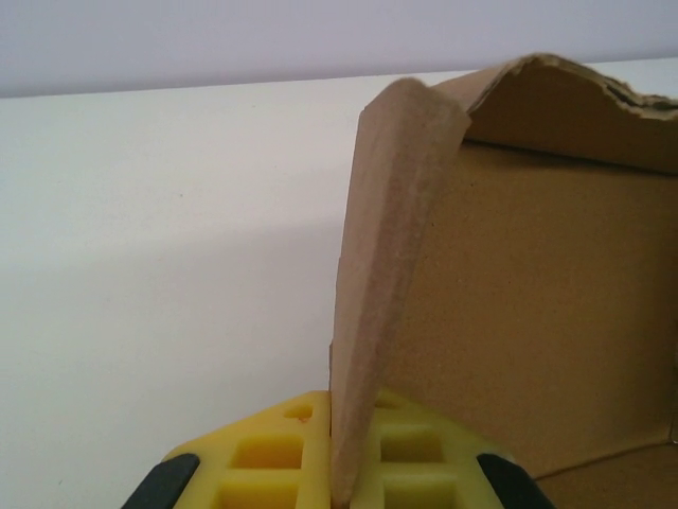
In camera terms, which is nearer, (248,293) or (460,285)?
(460,285)

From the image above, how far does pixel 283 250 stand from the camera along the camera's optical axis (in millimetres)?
287

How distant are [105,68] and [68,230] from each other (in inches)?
8.00

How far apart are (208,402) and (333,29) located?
0.375 meters

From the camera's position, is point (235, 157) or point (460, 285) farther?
point (235, 157)

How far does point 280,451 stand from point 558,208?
0.133m

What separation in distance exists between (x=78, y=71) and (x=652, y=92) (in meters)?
0.610

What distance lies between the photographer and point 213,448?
6.6cm

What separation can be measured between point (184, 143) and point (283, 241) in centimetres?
15.1

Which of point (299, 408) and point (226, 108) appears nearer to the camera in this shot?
point (299, 408)

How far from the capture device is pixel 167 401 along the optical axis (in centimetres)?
21.4

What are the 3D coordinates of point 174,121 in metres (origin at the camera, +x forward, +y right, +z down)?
(0.391, -0.152, -0.126)

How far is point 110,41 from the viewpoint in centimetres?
38.8

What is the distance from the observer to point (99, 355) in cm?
22.9

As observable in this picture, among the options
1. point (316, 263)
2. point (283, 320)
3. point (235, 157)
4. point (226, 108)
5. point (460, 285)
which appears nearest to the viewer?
point (460, 285)

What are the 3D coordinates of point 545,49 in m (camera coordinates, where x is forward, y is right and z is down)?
(0.489, 0.250, -0.244)

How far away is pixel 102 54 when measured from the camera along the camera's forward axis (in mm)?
394

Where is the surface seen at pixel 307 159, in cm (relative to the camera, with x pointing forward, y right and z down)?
(35.8, -2.4, -8.2)

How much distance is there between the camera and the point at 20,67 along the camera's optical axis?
38.7cm

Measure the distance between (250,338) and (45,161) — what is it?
253 mm

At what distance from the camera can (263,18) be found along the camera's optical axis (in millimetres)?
400

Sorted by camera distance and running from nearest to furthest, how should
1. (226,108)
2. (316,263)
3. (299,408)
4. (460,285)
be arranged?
(299,408), (460,285), (316,263), (226,108)

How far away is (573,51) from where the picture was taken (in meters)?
0.500
